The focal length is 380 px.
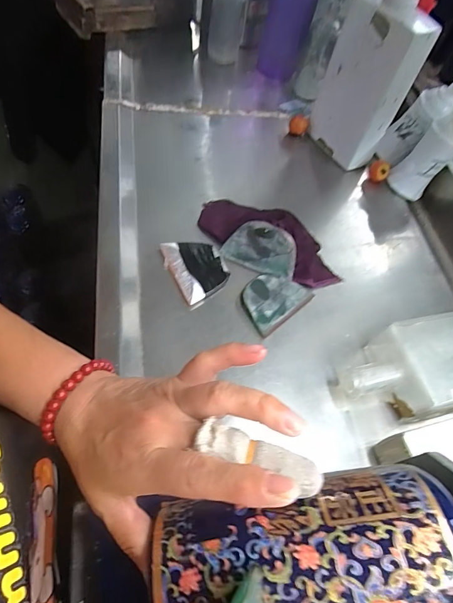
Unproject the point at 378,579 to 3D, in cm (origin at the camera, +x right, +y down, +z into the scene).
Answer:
(7.1, 13.1, 16.7)

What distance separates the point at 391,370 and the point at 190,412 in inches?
9.17

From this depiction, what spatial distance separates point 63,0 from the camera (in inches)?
26.80

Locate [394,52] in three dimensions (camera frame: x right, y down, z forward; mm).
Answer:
(192, -283, 477)

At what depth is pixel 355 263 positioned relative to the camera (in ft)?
1.609

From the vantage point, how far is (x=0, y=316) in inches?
10.82

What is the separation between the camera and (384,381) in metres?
0.355

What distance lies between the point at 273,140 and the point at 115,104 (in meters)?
0.241

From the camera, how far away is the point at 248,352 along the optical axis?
0.215m

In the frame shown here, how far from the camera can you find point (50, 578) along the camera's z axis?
0.259 m

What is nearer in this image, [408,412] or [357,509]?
[357,509]

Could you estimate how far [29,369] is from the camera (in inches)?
9.45

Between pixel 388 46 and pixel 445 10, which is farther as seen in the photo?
pixel 445 10

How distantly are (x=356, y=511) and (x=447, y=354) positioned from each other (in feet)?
0.774

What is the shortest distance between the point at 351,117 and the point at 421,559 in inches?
21.41

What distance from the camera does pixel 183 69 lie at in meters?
0.678

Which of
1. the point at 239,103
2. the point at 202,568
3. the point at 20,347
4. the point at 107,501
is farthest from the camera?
the point at 239,103

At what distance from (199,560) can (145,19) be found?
839 millimetres

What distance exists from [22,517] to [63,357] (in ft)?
0.329

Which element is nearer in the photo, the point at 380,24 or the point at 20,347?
the point at 20,347

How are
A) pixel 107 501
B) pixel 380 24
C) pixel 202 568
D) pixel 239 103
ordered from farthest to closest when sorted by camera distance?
pixel 239 103 → pixel 380 24 → pixel 107 501 → pixel 202 568

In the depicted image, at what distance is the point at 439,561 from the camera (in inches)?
6.65

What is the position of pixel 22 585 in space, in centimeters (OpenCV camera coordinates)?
(-10.6, 14.8, 17.6)
